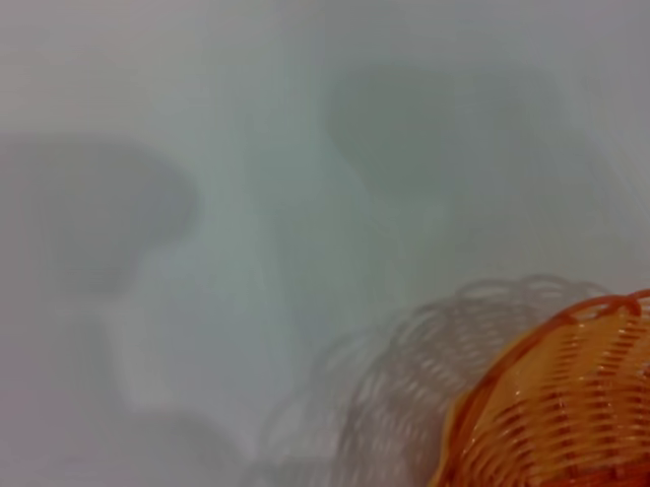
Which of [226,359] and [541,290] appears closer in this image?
[226,359]

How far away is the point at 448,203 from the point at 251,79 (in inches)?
3.63

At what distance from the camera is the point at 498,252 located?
256 millimetres

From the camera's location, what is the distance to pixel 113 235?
0.643 feet

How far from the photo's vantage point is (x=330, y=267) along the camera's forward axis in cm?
22.4

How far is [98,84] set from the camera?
0.20 meters

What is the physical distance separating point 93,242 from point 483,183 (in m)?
0.16

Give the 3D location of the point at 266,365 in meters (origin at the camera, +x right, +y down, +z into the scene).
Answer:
(-0.017, 0.040, 0.207)

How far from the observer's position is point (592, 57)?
0.993 ft

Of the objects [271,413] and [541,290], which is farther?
[541,290]

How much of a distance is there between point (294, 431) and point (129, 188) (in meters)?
0.10

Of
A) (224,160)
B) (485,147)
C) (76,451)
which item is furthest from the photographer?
(485,147)

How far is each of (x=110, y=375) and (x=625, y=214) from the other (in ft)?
0.77

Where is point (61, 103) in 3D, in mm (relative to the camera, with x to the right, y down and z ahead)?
(-81, -45, 198)

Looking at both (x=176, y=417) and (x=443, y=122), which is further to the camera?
(x=443, y=122)

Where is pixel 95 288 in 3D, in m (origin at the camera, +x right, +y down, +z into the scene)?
(-0.068, 0.013, 0.191)

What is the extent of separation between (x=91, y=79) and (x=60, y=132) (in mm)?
21

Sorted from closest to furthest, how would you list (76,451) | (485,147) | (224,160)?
1. (76,451)
2. (224,160)
3. (485,147)

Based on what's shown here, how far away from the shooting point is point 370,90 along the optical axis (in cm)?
24.8

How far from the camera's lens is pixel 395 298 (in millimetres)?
232

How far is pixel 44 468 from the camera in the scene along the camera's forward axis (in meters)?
0.18

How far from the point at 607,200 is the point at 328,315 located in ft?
0.50

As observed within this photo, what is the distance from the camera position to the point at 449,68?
0.873ft
